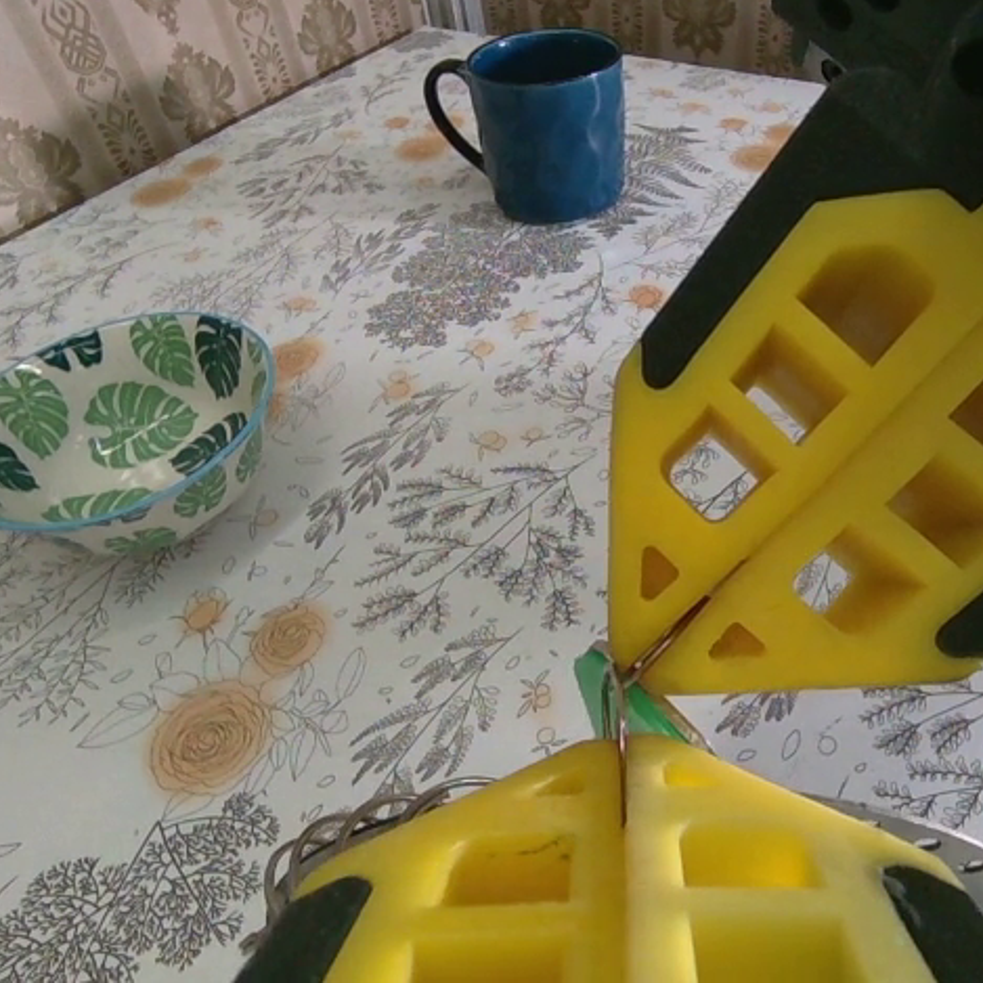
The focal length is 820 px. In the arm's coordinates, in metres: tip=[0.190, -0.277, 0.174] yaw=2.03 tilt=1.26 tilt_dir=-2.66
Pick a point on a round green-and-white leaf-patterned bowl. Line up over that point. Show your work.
Round green-and-white leaf-patterned bowl: at (116, 439)
Spot straight below the gripper: below the picture
Gap right in the picture: about -0.228 m
Gap up in the picture: about 0.225 m
Picture right, in the arm's axes = (cos(yaw), sin(yaw)) = (cos(2.03), sin(2.03)) = (-0.443, 0.896)
Picture up, in the arm's axes = (-sin(yaw), cos(yaw)) = (-0.896, -0.443)
Move = gap right * picture right + gap up * picture up = -0.228 * (-0.443, 0.896) + 0.225 * (-0.896, -0.443) = (-0.101, -0.304) m
Goal = tip + move = (0.190, -0.277) + (-0.101, -0.304) = (0.089, -0.581) m
Distance to move = sqrt((-0.101)^2 + (-0.304)^2) = 0.320 m
Lined up before the move (within 0.02 m)? 0.320 >= 0.02, so no
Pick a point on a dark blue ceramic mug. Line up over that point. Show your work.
Dark blue ceramic mug: at (545, 86)
Spot straight below the gripper: below the picture
Gap right in the picture: about -0.039 m
Gap up in the picture: about 0.405 m
Picture right, in the arm's axes = (cos(yaw), sin(yaw)) = (cos(2.03), sin(2.03)) = (-0.443, 0.896)
Picture up, in the arm's axes = (-sin(yaw), cos(yaw)) = (-0.896, -0.443)
Move = gap right * picture right + gap up * picture up = -0.039 * (-0.443, 0.896) + 0.405 * (-0.896, -0.443) = (-0.346, -0.214) m
Goal = tip + move = (0.190, -0.277) + (-0.346, -0.214) = (-0.156, -0.491) m
Distance to move = sqrt((-0.346)^2 + (-0.214)^2) = 0.407 m
Lined up before the move (within 0.02 m)? 0.407 >= 0.02, so no
